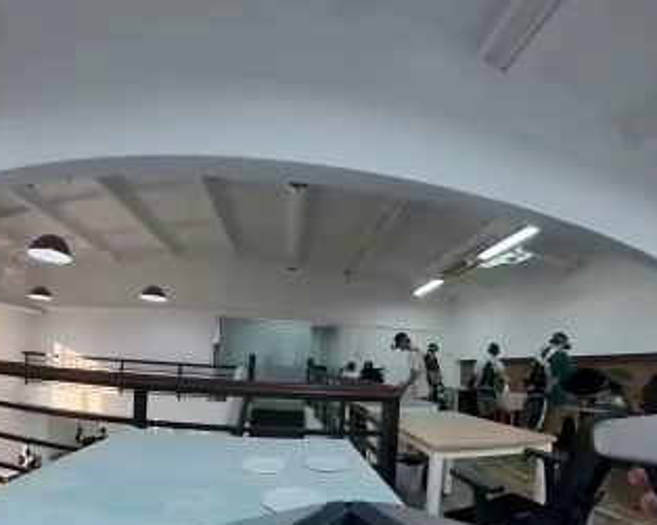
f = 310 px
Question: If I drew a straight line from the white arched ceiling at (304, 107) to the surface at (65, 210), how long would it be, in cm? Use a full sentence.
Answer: The direct distance between the white arched ceiling at (304, 107) and the surface at (65, 210) works out to 525 cm.

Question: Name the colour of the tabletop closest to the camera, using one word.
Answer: Blue

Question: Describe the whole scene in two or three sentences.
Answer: This is a wide, distorted view of an upper floor with a white ceiling, dark railings and hanging lamps. A light-coloured table with pale round discs on it stands in the foreground, with a wooden-topped table beyond it. Several people are standing near work surfaces on the right, some of them wearing backpack-like gear.

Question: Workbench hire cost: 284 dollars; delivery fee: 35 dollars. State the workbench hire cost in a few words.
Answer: 284 dollars

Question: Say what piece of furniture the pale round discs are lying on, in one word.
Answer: Table

